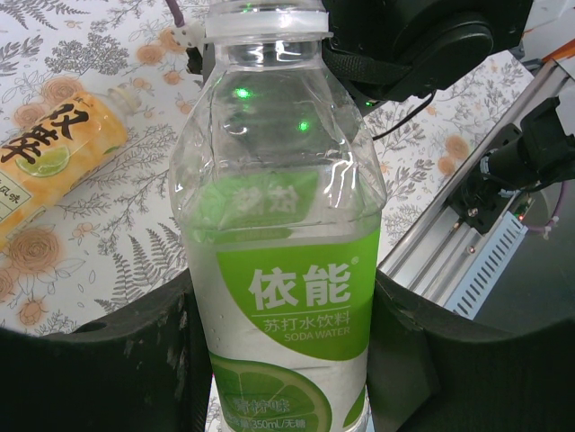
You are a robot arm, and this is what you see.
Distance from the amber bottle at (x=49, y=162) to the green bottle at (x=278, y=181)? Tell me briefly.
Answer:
Looks like 11.6 in.
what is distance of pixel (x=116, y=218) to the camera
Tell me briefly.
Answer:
About 13.9 in from the camera.
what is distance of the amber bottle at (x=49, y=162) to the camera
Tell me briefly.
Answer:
About 11.7 in from the camera.
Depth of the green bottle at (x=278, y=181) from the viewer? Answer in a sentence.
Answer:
I'd estimate 3.3 in.
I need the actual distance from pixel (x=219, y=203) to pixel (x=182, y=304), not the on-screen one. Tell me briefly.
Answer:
Straight line: 1.2 in.
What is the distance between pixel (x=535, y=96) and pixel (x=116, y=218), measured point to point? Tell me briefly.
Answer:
Around 26.7 in.
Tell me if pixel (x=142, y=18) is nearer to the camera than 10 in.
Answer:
No.
